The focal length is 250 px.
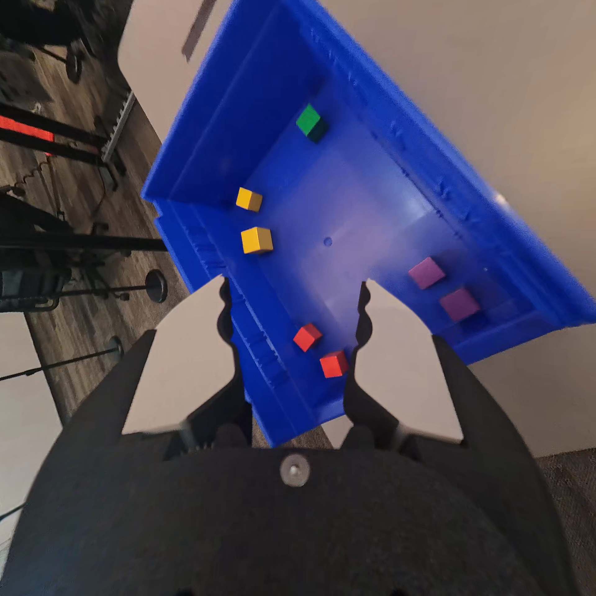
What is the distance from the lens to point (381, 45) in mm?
219

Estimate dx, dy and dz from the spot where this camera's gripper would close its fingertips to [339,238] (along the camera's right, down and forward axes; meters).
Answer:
(0.043, -0.052, 0.113)

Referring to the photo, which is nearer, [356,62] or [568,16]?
[356,62]

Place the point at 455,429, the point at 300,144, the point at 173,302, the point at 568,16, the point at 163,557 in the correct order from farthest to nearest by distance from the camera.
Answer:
the point at 173,302
the point at 300,144
the point at 568,16
the point at 455,429
the point at 163,557

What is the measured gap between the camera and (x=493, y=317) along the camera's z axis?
0.595 feet

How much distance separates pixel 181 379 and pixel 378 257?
0.209 metres

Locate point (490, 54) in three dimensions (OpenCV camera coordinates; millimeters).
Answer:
(141, -178, 183)

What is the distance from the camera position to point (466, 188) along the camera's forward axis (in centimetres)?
12.3

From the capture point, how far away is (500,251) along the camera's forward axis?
13.5 cm

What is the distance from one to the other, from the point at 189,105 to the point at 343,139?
14.0 cm

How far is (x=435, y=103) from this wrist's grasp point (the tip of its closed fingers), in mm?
196

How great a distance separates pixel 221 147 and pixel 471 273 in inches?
10.33

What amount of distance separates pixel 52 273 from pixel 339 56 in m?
2.179

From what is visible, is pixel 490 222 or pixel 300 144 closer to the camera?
pixel 490 222

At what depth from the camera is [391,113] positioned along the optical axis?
0.144 meters

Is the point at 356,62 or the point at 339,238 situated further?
the point at 339,238

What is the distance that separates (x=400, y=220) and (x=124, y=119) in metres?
2.279

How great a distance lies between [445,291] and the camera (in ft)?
0.696

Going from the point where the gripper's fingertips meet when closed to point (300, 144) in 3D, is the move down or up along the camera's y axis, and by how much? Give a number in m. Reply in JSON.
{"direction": "up", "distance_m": 0.154}

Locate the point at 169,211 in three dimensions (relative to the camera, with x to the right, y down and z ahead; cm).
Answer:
(-13.9, -9.3, 26.9)

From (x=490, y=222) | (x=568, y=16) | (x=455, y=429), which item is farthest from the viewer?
(x=568, y=16)

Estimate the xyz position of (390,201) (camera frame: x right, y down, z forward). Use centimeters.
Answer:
(8.4, -8.7, 22.7)

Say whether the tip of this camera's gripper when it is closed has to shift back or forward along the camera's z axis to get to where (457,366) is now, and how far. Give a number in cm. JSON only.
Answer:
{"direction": "back", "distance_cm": 6.6}

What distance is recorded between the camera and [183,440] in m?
0.062

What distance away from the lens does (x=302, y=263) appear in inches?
11.13

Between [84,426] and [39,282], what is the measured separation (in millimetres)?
2277

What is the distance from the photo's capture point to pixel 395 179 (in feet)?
0.727
